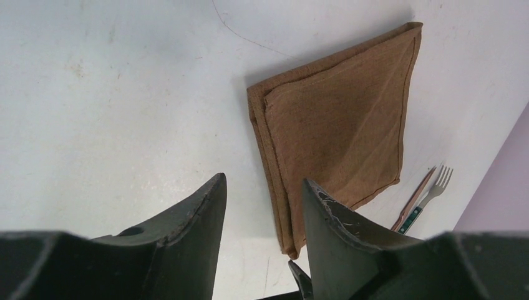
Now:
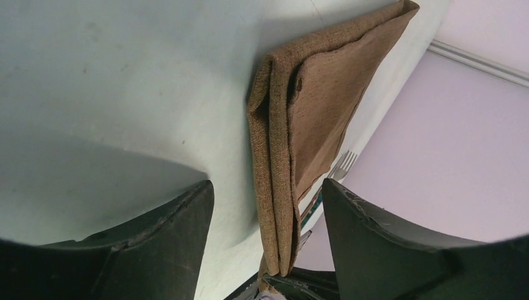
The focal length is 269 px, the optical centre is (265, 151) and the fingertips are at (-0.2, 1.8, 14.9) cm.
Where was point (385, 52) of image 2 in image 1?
[394, 67]
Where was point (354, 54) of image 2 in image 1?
[342, 77]
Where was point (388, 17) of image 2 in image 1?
[374, 44]
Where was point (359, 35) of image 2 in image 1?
[333, 64]
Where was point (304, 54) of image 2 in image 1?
[273, 85]
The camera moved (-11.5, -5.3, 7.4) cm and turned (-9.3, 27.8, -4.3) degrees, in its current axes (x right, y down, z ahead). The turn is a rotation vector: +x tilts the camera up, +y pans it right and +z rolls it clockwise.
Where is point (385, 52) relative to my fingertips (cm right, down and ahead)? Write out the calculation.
In image 1: (394, 67)
Lens distortion: small
With the camera's turn undone = (394, 67) rotated by (9.3, -27.8, 4.3) degrees = (265, 33)
Disparity in x = 265 - 385 = -120 px
Pixels from centre = 265 - 265 = 0 px
Depth = (focal length * move right - pixels from centre * move ahead) / disparity = (269 * (-11.5) - 0 * 7.4) / (-120) = (-3093.5 - 0) / (-120) = -3093.5 / (-120) = 25.8 cm
Right of the camera = (x - centre x) * depth / focal length = (385 - 265) * 25.8 / 269 = 11.5 cm
Down from the camera = (y - centre y) * depth / focal length = (52 - 151) * 25.8 / 269 = -9.5 cm
Offset = (right, down, depth) - fingertips = (11.5, -9.5, 25.8) - (-0.2, 1.8, 14.9) = (11.7, -11.3, 10.9) cm
Between the fingers? no
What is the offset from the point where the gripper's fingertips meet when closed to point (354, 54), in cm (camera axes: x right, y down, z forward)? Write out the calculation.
In image 1: (342, 77)
Lens distortion: small
With the camera's turn undone = (342, 77) rotated by (9.3, -27.8, 4.3) degrees = (216, 30)
Disparity in x = 216 - 354 = -138 px
Pixels from centre = 216 - 265 = -49 px
Depth = (focal length * move right - pixels from centre * move ahead) / disparity = (269 * (-11.5) - (-49) * 7.4) / (-138) = (-3093.5 - (-362.6)) / (-138) = -2730.9 / (-138) = 19.8 cm
Right of the camera = (x - centre x) * depth / focal length = (354 - 265) * 19.8 / 269 = 6.6 cm
Down from the camera = (y - centre y) * depth / focal length = (54 - 151) * 19.8 / 269 = -7.1 cm
Offset = (right, down, depth) - fingertips = (6.6, -7.1, 19.8) - (-0.2, 1.8, 14.9) = (6.8, -8.9, 4.9) cm
Between the fingers? no
